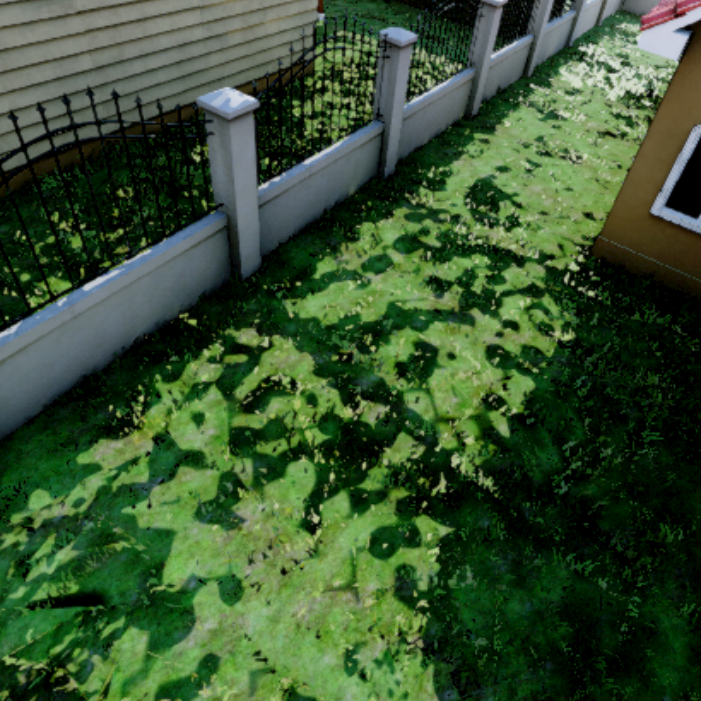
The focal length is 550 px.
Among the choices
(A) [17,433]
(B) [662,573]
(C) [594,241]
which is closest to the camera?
(B) [662,573]

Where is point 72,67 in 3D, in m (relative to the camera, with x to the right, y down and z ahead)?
(-3.75, -3.90, 7.62)

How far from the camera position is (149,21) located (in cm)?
806

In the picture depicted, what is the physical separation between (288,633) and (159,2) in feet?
27.6

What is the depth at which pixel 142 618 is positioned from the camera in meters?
4.73

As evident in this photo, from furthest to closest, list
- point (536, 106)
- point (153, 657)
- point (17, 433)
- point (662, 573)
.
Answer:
1. point (536, 106)
2. point (17, 433)
3. point (662, 573)
4. point (153, 657)

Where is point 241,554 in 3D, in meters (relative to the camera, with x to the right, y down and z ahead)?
(-0.86, 1.67, 5.03)

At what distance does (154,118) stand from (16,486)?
6.23 m

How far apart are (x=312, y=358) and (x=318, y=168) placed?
2774 mm

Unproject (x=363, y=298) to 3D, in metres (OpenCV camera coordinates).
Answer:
(0.20, -0.70, 7.11)

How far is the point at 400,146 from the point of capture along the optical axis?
30.0ft

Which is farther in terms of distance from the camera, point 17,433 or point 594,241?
point 594,241

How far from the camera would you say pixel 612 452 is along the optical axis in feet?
19.0

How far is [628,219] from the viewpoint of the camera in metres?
7.28

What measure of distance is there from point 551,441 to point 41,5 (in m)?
8.07

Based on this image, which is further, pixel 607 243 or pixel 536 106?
pixel 536 106

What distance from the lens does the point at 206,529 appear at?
5.16 meters

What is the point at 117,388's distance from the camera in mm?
6051

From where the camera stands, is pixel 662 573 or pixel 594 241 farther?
pixel 594 241

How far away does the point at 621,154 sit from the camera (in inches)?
407

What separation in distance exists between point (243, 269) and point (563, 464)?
442 cm

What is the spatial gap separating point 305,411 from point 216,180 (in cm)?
276

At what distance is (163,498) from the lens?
17.5ft
